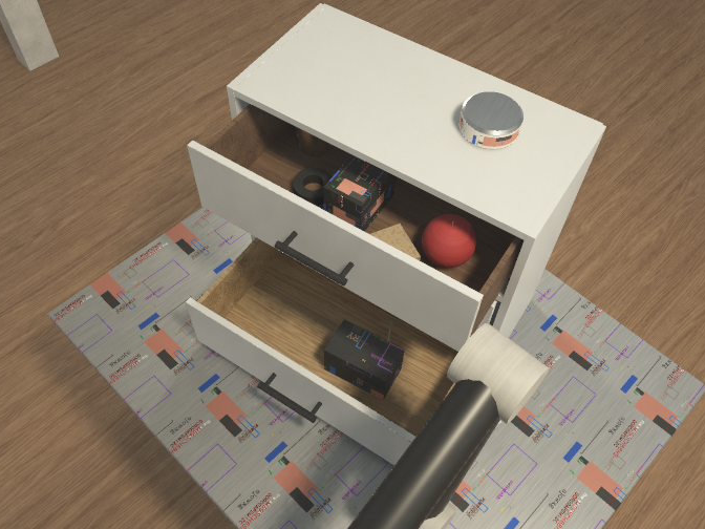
closer one? the box at <363, 359> / the can at <491, 120>
=> can
Range to the spot at pixel <301, 213> (meters)? Digits only.
=> 0.94
does the spot at pixel <89, 353> exceed 0.57 m in distance from the camera
=> yes
Estimate the real-world distance between the box at <363, 359> and the can at <491, 120>. Report lengths in meters. Digits only.
=> 0.47
Need depth of the spot at pixel <35, 166> from the camera. Report lengths in meters. Digits only.
=> 2.43
At what distance from the camera does the spot at pixel <17, 280> appear (meters)? Digits only.
=> 2.16
